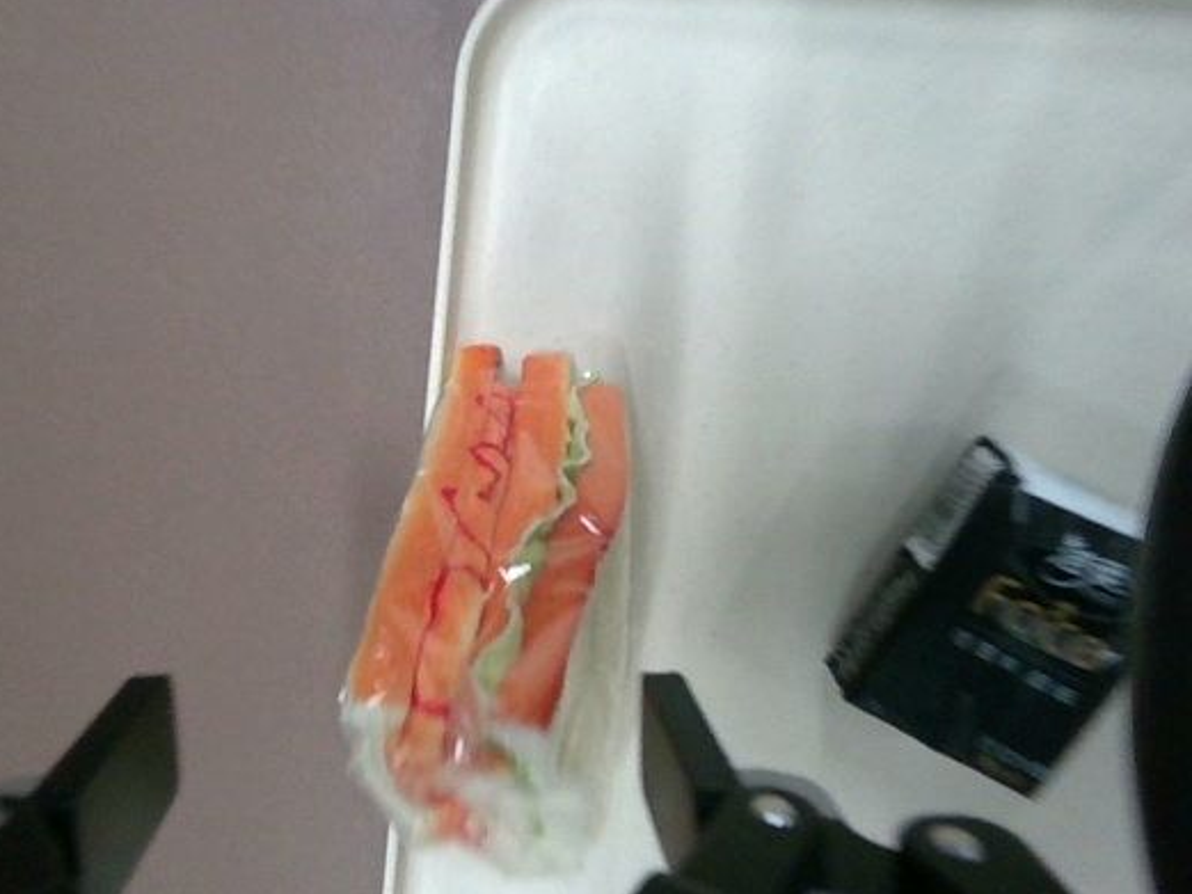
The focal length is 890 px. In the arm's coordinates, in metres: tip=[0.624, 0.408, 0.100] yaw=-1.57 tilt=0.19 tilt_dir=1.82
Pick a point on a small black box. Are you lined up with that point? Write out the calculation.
Small black box: at (1000, 613)
Where the gripper would land: (444, 630)
Offset right in the image ~ 0.121 m
Offset up in the image ~ -0.010 m
Image right, in the arm's axes = (cos(yaw), sin(yaw)) = (cos(-1.57), sin(-1.57)) = (0.001, -1.000)
Image up, in the arm's axes = (-sin(yaw), cos(yaw)) = (1.000, 0.001)
Move = offset right * image right + offset up * image up = 0.121 * (0.001, -1.000) + (-0.010) * (1.000, 0.001) = (-0.010, -0.121) m
Target = tip + move = (0.624, 0.408) + (-0.010, -0.121) = (0.614, 0.287) m
Length of the move = sqrt((-0.010)**2 + (-0.121)**2) = 0.121 m
Lined up (within 0.02 m)? 0.121 >= 0.02, so no
